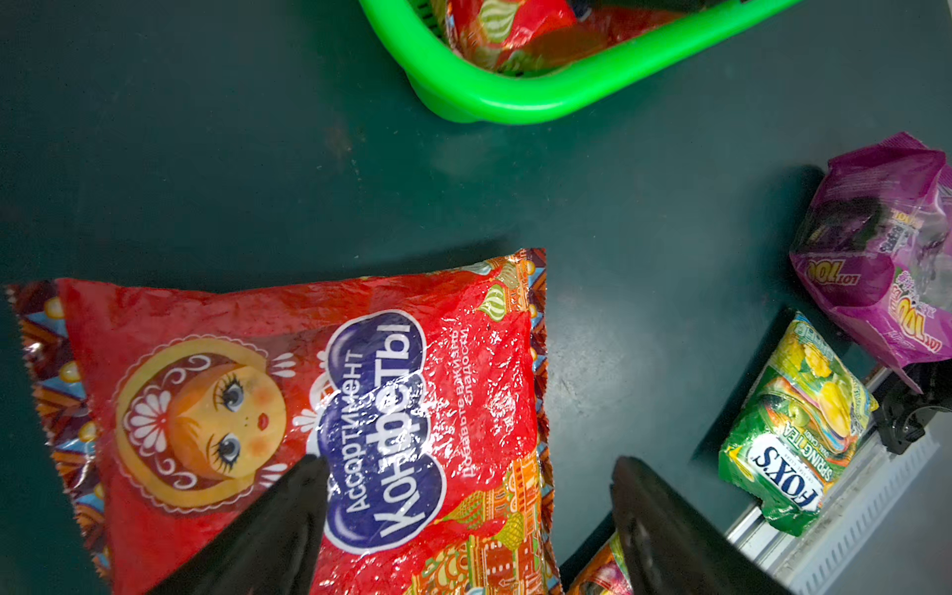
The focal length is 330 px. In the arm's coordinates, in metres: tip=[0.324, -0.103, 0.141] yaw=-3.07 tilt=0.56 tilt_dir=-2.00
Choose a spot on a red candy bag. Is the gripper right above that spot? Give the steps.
Red candy bag: at (190, 389)
Where the gripper would land: (426, 395)
Offset right in the image ≈ -0.102 m
Offset up in the image ≈ 0.012 m
Image right, in the arm's axes = (cos(yaw), sin(yaw)) = (cos(-3.07), sin(-3.07)) = (-0.997, -0.072)
Image up, in the arm's axes = (-sin(yaw), cos(yaw)) = (0.072, -0.997)
Move = offset right × image right + offset up × image up = -0.102 × (-0.997, -0.072) + 0.012 × (0.072, -0.997) = (0.103, -0.005) m
Target = tip + move = (0.324, -0.103) + (0.103, -0.005) = (0.427, -0.108) m
Length of the move = √(0.103² + (-0.005)²) = 0.103 m
Lined up (within 0.02 m)? 0.103 ≥ 0.02, so no
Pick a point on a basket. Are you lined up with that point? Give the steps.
Basket: at (464, 93)
Where the gripper would land: (426, 395)
Offset right in the image ≈ 0.007 m
Offset up in the image ≈ 0.124 m
Image right, in the arm's axes = (cos(yaw), sin(yaw)) = (cos(-3.07), sin(-3.07)) = (-0.997, -0.072)
Image up, in the arm's axes = (-sin(yaw), cos(yaw)) = (0.072, -0.997)
Move = offset right × image right + offset up × image up = 0.007 × (-0.997, -0.072) + 0.124 × (0.072, -0.997) = (0.002, -0.124) m
Target = tip + move = (0.324, -0.103) + (0.002, -0.124) = (0.326, -0.227) m
Length of the move = √(0.002² + (-0.124)²) = 0.124 m
Lined up (within 0.02 m)? 0.124 ≥ 0.02, so no
